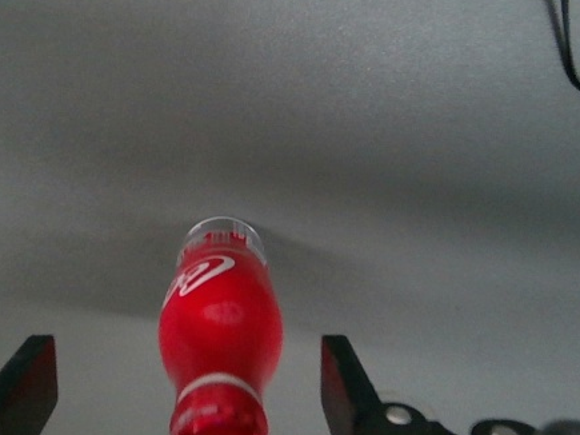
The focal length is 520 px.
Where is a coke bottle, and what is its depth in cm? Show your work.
Location: (222, 320)
Edges: (162, 355), (279, 355)
Apparent size = 279 − 162 = 117 px
Actual size ≈ 4.3 cm
Depth = focal length × actual size / apparent size = 520 × 4.3 / 117 = 19.1 cm
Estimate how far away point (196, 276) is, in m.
0.213
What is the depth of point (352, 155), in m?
0.309
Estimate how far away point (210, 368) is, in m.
0.159
